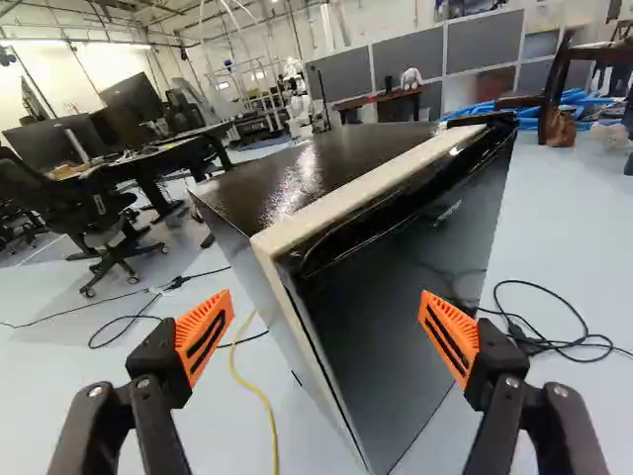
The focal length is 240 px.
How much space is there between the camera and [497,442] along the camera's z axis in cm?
8.2

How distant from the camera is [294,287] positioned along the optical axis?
20.6 cm

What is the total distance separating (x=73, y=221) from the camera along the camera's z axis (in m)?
1.489

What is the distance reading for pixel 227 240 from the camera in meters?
0.364

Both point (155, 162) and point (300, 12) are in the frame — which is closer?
point (155, 162)

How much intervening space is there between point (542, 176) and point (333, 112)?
233.3 centimetres

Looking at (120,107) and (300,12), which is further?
(300,12)

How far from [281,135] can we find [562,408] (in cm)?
585.0

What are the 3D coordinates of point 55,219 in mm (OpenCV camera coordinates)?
(-1710, -187, 1445)

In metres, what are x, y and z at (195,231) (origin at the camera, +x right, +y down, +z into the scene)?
(-1.305, -0.174, 2.352)

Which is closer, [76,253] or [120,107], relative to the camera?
[120,107]

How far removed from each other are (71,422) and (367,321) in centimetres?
25.4

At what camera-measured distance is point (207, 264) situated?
176.9 centimetres

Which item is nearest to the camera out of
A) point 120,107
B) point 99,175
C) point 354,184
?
point 354,184

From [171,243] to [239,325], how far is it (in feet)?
4.890

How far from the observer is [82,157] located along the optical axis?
71.53 inches

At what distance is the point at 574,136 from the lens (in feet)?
6.769

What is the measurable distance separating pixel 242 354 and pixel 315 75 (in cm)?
304.3

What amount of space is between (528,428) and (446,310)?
65 millimetres

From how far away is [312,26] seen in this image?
5.636 meters

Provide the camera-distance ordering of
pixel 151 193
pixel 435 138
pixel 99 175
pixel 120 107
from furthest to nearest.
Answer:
1. pixel 151 193
2. pixel 120 107
3. pixel 99 175
4. pixel 435 138

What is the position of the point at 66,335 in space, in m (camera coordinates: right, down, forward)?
(-1.629, 0.548, 1.435)

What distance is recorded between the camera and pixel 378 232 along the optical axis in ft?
0.816
